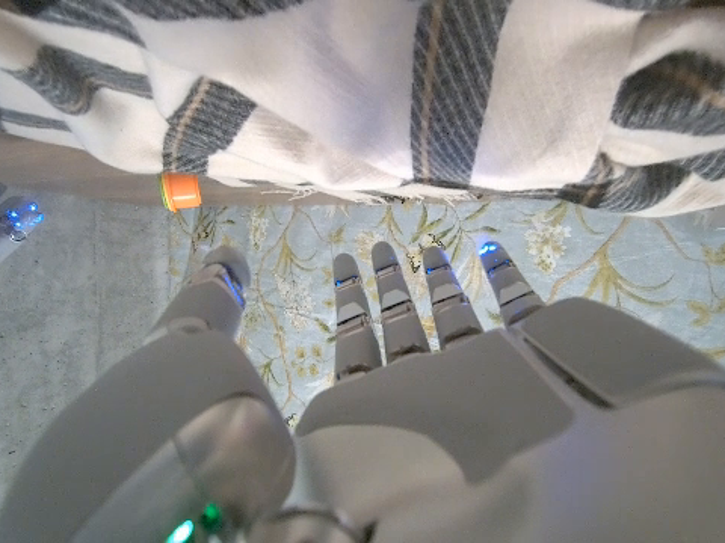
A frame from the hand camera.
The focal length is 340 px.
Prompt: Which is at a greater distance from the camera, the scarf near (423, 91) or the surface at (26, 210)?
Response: The surface at (26, 210)

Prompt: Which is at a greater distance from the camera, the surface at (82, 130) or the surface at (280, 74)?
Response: The surface at (82, 130)

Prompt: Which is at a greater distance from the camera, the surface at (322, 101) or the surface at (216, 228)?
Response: The surface at (216, 228)

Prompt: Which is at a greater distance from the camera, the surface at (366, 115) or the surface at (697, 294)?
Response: The surface at (697, 294)

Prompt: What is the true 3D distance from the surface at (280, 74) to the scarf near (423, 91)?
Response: 6.8cm

